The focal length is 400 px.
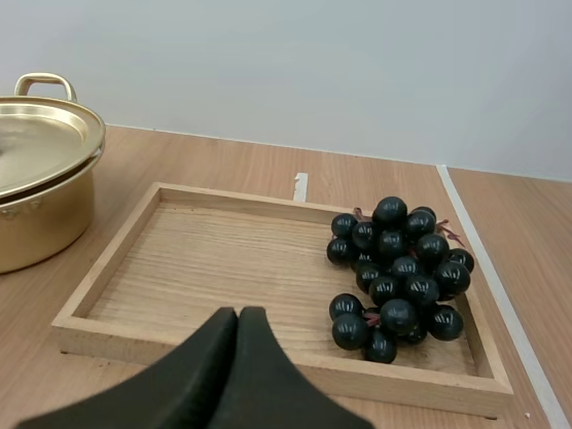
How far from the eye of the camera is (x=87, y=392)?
8.63 inches

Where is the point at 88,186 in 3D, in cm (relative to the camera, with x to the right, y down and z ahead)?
(-15.1, -2.1, 30.5)

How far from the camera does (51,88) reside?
18.56 inches

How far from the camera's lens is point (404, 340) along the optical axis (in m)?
0.239

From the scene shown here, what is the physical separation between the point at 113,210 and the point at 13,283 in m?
0.101

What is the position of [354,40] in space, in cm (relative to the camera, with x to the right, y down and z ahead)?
(7.0, -17.9, 40.9)

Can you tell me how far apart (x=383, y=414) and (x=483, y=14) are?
1.220ft

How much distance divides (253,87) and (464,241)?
273 millimetres

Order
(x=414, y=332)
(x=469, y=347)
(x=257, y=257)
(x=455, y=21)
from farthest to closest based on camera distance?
(x=455, y=21), (x=257, y=257), (x=469, y=347), (x=414, y=332)

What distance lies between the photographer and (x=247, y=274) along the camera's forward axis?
29.3 centimetres

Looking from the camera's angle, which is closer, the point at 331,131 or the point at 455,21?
the point at 455,21

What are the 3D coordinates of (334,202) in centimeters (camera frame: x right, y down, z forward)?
(4.8, -1.2, 39.7)

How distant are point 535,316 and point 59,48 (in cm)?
53.2

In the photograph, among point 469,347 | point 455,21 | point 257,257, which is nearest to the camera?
point 469,347

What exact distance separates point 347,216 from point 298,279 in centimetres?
6.0

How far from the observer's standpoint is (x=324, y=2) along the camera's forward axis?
0.391 meters

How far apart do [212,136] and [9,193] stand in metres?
0.274

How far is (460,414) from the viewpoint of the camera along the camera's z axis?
0.746 feet

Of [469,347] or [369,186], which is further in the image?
[369,186]

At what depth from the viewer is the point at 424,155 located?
47.5cm

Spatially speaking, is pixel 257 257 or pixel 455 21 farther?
pixel 455 21

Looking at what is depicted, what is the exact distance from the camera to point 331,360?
222 mm

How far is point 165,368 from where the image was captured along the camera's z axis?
0.074m
